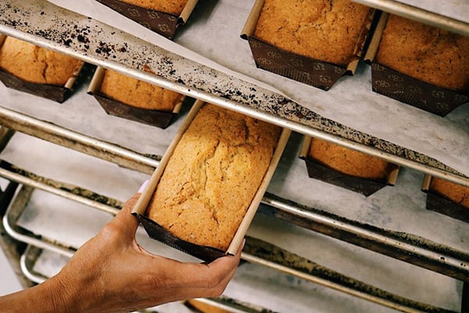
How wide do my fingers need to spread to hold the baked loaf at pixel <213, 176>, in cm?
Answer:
7.7 cm
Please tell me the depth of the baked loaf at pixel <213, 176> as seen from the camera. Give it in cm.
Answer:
56.5 cm
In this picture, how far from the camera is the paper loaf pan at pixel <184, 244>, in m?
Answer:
0.560 m
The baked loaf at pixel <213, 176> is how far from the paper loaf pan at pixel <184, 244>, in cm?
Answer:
6.2 cm
